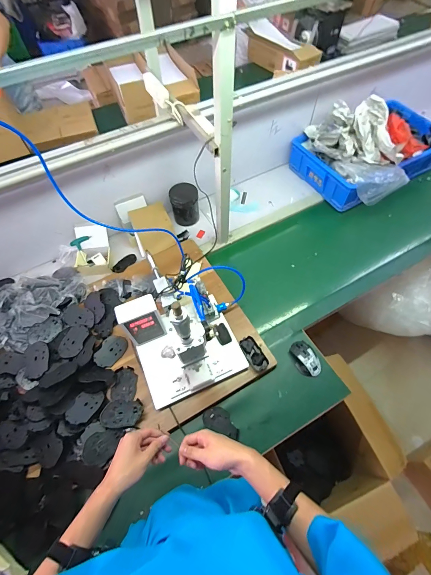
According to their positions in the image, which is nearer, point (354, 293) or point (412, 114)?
point (354, 293)

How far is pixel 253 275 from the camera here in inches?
46.21

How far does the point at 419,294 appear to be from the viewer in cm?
122.2

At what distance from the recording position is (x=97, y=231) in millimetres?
1131

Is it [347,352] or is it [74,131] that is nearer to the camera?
[74,131]

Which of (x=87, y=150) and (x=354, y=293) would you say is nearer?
(x=87, y=150)

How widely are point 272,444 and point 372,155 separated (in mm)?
1139

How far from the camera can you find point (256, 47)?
1.971 metres

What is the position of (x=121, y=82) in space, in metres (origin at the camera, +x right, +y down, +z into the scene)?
(-0.497, -1.077, 1.500)

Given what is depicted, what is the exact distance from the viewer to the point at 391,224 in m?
1.215

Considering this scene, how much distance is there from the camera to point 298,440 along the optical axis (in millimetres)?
1293

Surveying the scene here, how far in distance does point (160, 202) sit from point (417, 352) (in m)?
1.651

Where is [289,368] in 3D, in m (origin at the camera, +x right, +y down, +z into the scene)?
(0.238, 0.260, 0.920)

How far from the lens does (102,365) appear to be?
900mm

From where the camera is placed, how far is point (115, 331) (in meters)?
0.980

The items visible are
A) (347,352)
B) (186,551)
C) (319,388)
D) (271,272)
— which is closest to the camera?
(186,551)

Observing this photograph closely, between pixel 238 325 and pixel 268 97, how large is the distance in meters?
0.874

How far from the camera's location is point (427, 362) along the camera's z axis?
164.4 cm

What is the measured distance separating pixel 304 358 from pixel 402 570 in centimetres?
122.4

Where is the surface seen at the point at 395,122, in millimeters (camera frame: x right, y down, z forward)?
(716, -657, 1136)

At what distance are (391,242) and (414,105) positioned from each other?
1.274 m

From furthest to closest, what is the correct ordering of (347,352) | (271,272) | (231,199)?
(347,352) > (231,199) > (271,272)

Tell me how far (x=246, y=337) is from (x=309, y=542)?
55.2 cm
